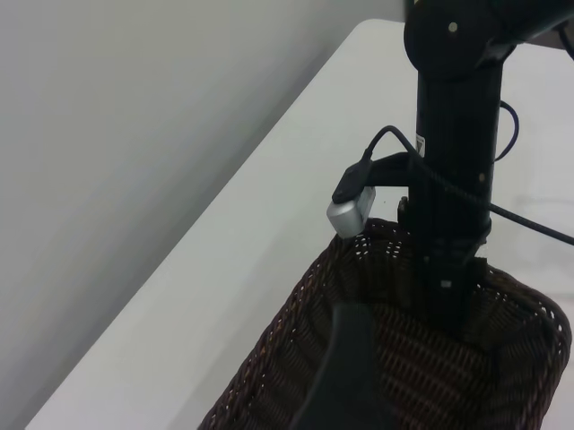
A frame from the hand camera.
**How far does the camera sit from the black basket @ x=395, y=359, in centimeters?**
58.3 cm

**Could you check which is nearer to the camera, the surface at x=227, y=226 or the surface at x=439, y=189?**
the surface at x=439, y=189

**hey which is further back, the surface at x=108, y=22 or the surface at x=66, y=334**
the surface at x=66, y=334

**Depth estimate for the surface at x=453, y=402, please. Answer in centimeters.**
54.6 cm

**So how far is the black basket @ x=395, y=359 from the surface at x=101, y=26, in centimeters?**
47.9 cm

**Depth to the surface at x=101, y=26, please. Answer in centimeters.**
60.4 cm

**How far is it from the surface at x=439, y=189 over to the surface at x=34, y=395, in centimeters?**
59.8 cm

